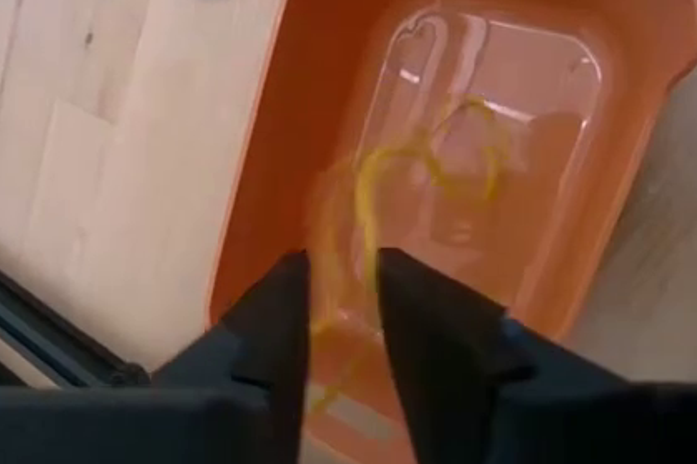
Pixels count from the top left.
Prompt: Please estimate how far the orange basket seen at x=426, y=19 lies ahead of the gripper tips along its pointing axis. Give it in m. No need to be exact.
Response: 0.11 meters

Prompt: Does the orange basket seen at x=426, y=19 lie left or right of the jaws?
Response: right

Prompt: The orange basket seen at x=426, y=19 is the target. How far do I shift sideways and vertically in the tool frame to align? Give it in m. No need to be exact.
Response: 0.04 meters right and 0.05 meters up

